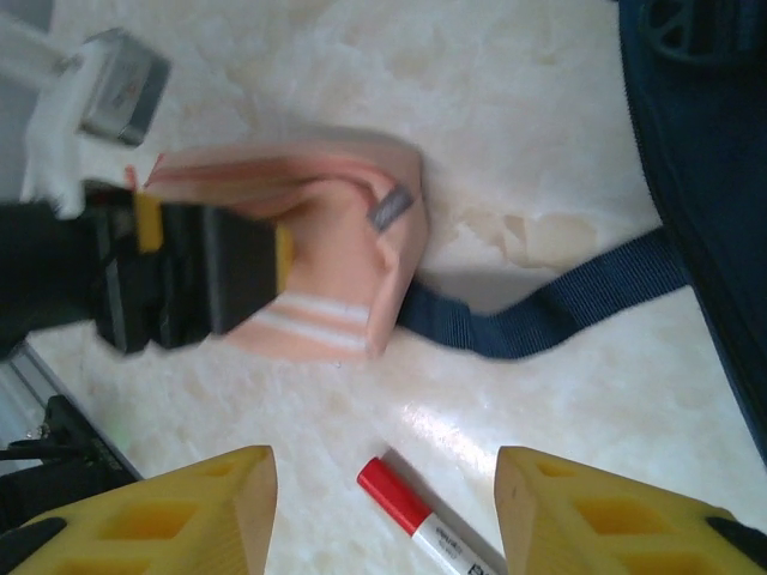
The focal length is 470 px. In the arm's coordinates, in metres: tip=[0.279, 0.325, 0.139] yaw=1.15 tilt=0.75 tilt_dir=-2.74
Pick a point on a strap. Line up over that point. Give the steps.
Strap: pixel (539, 314)
Going straight down, the gripper lands at: (553, 383)
Offset right in the picture ≈ -0.003 m
Offset up in the picture ≈ 0.029 m
Picture right, in the arm's axes = (cos(yaw), sin(yaw)) = (cos(1.15), sin(1.15)) = (0.408, 0.913)
Picture up, in the arm's axes = (-sin(yaw), cos(yaw)) = (-0.913, 0.408)
Move = offset right × picture right + offset up × picture up = -0.003 × (0.408, 0.913) + 0.029 × (-0.913, 0.408) = (-0.028, 0.009) m
Target = tip + move = (0.279, 0.325) + (-0.028, 0.009) = (0.251, 0.334) m
Distance to move = √((-0.028)² + 0.009²) = 0.029 m
Lined up to begin with (within 0.02 m)? 0.029 ≥ 0.02, so no
